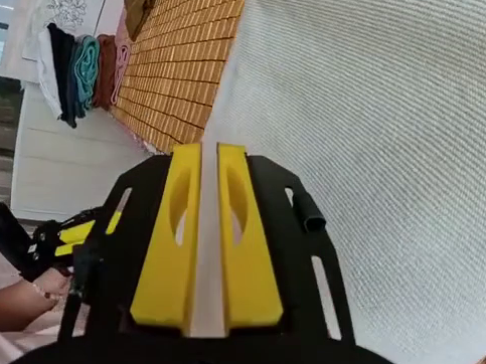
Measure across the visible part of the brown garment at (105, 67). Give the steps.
Actual size ≈ 26.7 cm
Edge pixels: (102, 108), (108, 35)
Size in the image = √((108 − 102)² + (108 − 35)²) = 73 px
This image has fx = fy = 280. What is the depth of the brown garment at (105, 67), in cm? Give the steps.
Distance = focal length × actual size ÷ size in the image = 280 × 26.7 ÷ 73 = 102.4 cm
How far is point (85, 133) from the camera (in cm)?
152.9
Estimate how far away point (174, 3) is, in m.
0.695
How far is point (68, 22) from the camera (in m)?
1.198
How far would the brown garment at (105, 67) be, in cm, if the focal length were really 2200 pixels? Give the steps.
Distance = focal length × actual size ÷ size in the image = 2200 × 26.7 ÷ 73 = 804.7 cm
